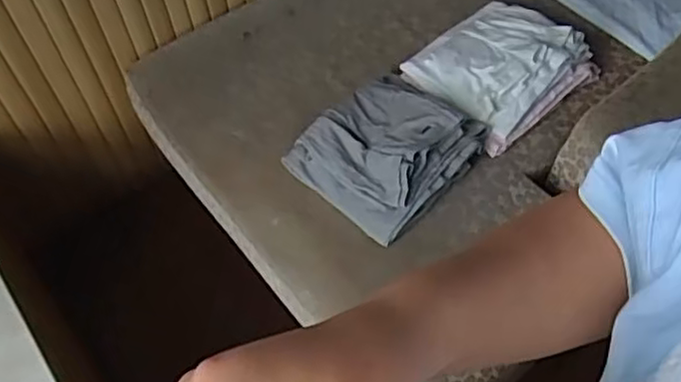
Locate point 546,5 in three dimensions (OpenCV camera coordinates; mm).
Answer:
(447, -402, 1429)

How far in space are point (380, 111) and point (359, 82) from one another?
0.147 m

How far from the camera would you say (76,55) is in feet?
4.557

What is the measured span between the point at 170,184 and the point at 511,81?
911 mm

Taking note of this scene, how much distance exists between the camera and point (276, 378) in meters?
0.212

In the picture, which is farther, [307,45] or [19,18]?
[307,45]

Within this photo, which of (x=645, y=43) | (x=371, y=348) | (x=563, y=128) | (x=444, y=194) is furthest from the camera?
(x=645, y=43)

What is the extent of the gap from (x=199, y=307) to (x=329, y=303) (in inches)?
21.54

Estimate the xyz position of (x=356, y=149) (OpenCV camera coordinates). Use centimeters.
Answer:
(2.9, -7.2, 115.9)

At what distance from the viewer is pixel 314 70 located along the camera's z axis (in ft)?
4.515

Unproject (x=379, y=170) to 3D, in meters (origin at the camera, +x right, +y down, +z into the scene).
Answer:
(0.067, -0.036, 1.137)

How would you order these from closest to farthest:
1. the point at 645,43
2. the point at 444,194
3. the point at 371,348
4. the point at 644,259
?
1. the point at 371,348
2. the point at 644,259
3. the point at 444,194
4. the point at 645,43

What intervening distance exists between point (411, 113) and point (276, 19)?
482 mm

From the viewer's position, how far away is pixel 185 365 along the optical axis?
4.967 feet

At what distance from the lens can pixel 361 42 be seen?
4.669 feet

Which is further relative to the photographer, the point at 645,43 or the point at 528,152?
the point at 645,43

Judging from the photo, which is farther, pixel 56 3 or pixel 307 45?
pixel 307 45

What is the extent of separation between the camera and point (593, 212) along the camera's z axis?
0.336 meters

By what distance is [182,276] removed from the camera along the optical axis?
63.74 inches

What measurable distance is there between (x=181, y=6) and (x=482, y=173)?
0.739 m

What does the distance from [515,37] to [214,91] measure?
0.594 metres

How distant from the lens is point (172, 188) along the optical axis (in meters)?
1.716

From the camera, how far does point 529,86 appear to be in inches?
48.41
